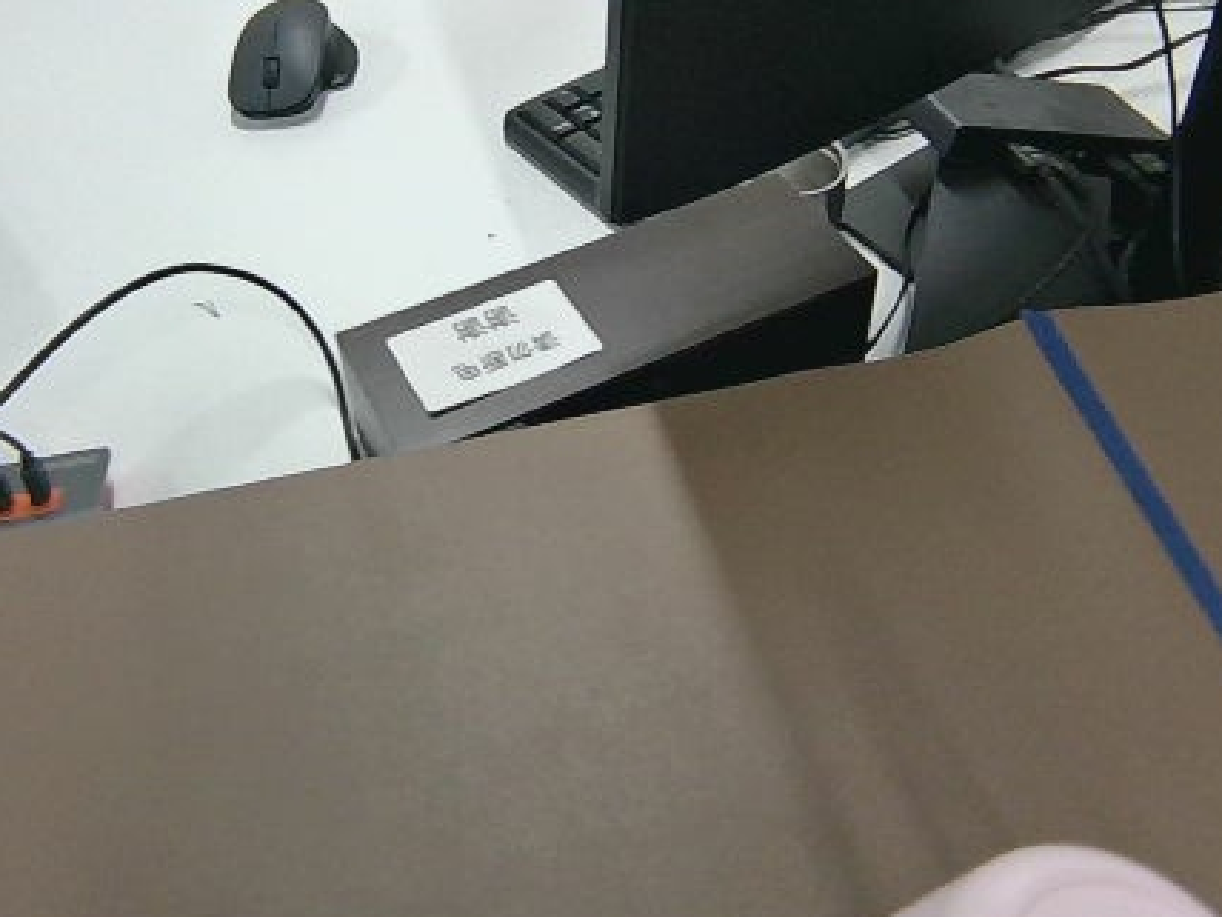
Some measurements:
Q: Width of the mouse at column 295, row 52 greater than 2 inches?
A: Yes.
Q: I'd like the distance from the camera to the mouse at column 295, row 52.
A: 31.4 inches.
